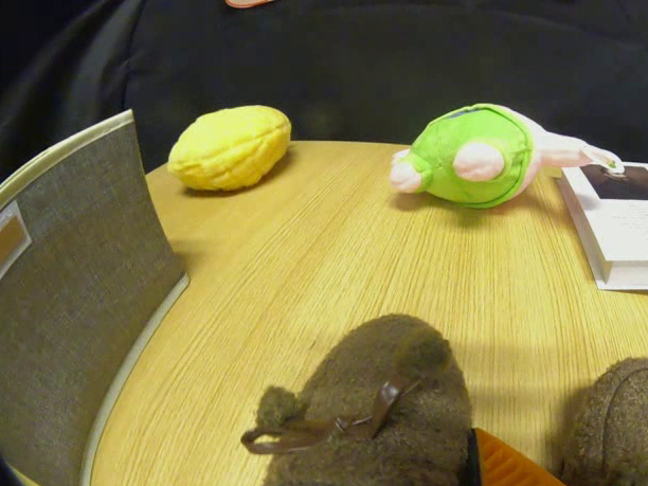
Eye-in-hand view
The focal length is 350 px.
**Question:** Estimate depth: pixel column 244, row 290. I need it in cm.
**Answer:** roughly 29.9 cm

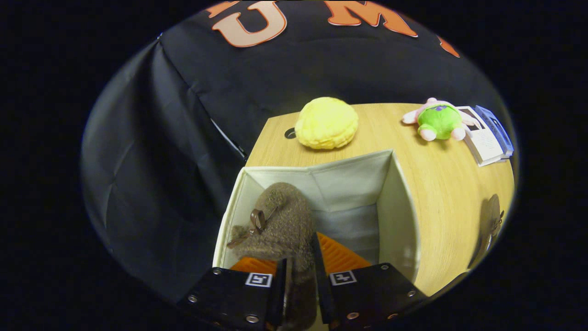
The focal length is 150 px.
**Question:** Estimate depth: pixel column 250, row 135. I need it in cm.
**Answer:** roughly 82.0 cm

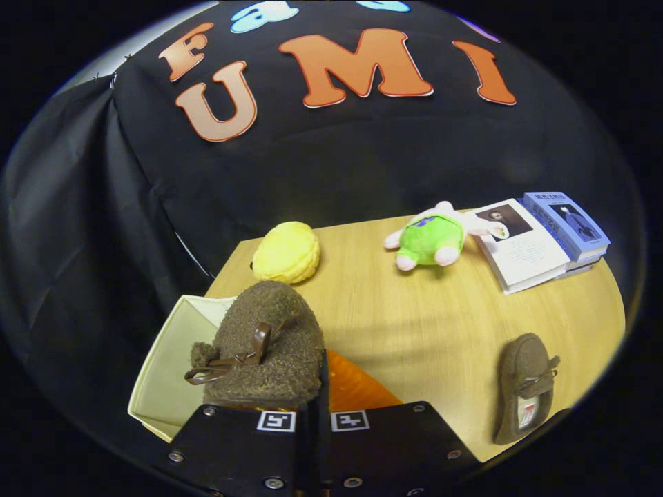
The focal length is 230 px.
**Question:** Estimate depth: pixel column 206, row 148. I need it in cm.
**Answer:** roughly 61.0 cm

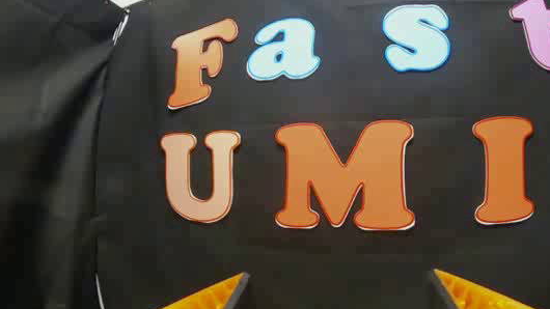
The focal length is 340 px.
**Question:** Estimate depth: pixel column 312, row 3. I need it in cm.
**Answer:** roughly 101.9 cm

